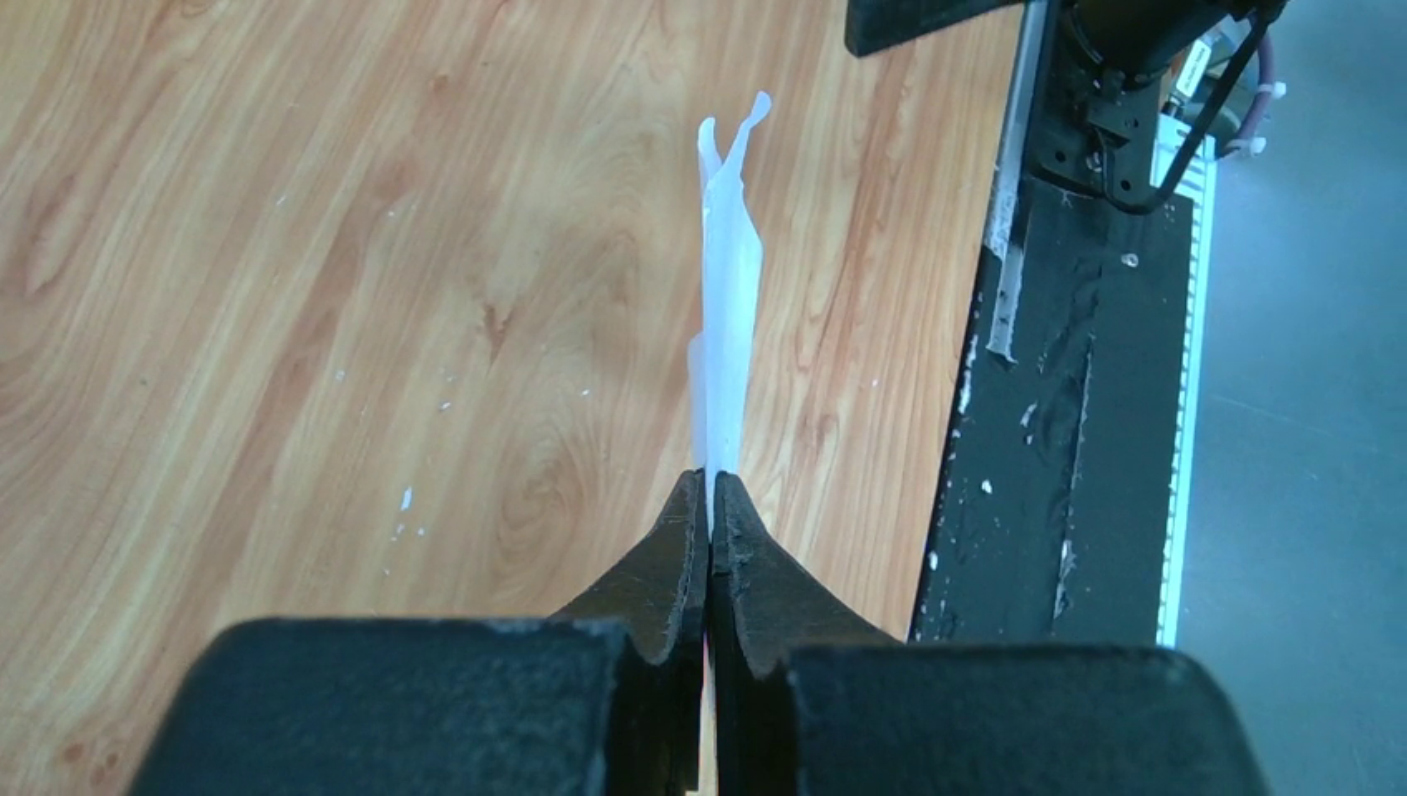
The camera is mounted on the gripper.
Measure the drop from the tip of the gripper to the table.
14.3 centimeters
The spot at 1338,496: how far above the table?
0.0 centimeters
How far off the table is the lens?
28.9 centimeters
